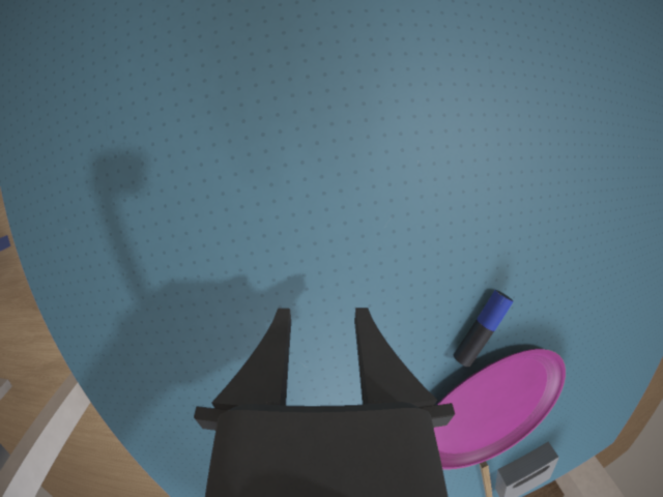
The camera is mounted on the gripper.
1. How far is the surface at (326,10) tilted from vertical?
90°
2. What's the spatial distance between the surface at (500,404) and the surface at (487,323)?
13.7cm
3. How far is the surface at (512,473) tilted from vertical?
0°
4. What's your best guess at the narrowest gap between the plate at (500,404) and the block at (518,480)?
9.0cm
